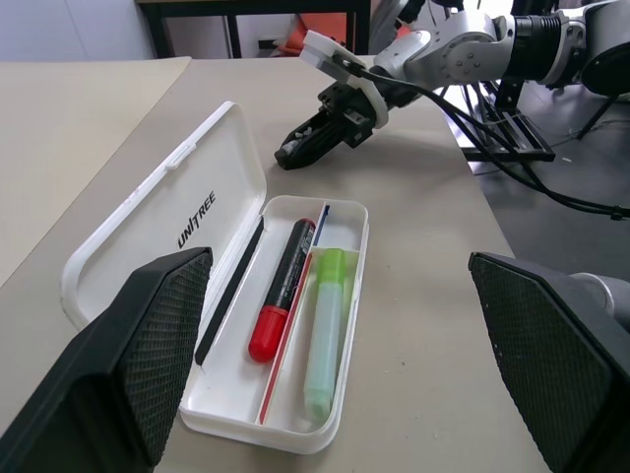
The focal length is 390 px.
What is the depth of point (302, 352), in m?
0.24
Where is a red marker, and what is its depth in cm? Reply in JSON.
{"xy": [274, 312], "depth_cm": 24.5}
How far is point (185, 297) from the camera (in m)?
0.09
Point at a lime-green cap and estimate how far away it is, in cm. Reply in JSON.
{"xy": [331, 265], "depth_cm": 27.5}
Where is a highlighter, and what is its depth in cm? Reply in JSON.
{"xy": [320, 379], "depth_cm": 21.2}
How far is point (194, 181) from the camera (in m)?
0.24
